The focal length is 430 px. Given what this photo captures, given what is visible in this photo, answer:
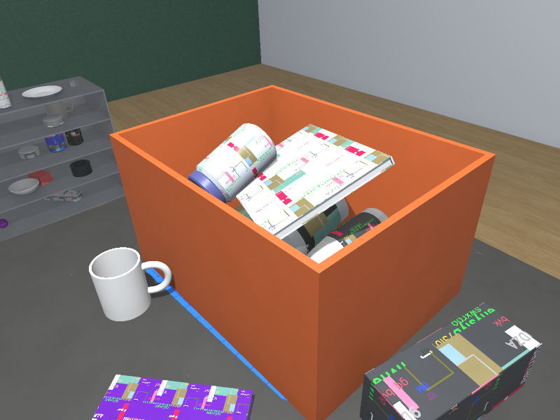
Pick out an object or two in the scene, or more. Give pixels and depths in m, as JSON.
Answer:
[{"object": "jar", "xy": [235, 163], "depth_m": 0.567}, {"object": "book", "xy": [309, 178], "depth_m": 0.519}, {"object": "box", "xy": [452, 371], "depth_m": 0.433}, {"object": "mug", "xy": [125, 288], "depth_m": 0.577}]

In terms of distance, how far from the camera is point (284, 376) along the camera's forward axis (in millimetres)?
474

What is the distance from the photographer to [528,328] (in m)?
0.569

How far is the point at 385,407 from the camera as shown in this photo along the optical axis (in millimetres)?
418

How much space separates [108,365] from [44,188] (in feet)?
5.762

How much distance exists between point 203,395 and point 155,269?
0.842ft

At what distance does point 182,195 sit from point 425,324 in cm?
36.1

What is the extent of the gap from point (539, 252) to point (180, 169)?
6.053ft

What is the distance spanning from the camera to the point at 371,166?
469mm

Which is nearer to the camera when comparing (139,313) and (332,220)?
(332,220)

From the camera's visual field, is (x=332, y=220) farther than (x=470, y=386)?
Yes

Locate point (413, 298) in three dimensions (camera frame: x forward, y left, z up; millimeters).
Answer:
(512, -157, -105)

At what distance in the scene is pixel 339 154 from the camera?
533mm

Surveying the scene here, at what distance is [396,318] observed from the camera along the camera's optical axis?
19.67 inches

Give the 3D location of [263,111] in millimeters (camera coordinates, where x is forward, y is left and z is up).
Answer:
(763, 29, 173)

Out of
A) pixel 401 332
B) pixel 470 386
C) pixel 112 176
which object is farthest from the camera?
pixel 112 176

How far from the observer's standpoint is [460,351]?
0.453 metres

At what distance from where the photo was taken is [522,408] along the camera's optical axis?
477 millimetres
